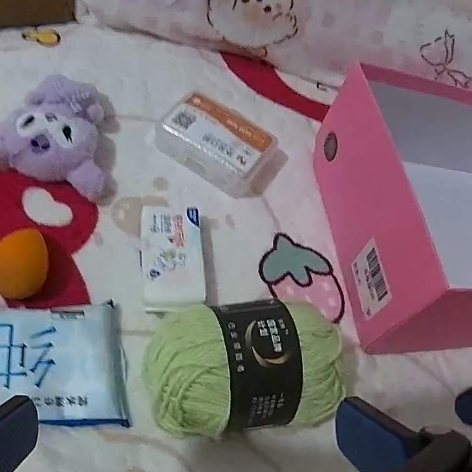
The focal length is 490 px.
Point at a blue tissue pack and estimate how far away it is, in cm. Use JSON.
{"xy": [59, 357], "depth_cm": 28.6}
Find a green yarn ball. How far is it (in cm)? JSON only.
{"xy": [185, 357], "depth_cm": 25.1}
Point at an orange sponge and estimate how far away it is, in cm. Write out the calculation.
Pixel: (16, 264)
Edge pixels: (16, 231), (16, 300)
Size in the image = 300 - 231 = 69 px
Actual size ≈ 4.5 cm
Depth = focal length · actual size / size in the image = 490 · 4.5 / 69 = 32.0 cm
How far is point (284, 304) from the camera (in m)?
0.275
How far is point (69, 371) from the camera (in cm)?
28.5
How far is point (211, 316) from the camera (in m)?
0.264
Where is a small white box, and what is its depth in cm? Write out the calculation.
Pixel: (171, 235)
Edge pixels: (141, 260), (203, 255)
Size in the image = √((203 - 141)² + (260 - 255)²) = 62 px
Actual size ≈ 4.3 cm
Depth = focal length · actual size / size in the image = 490 · 4.3 / 62 = 34.0 cm
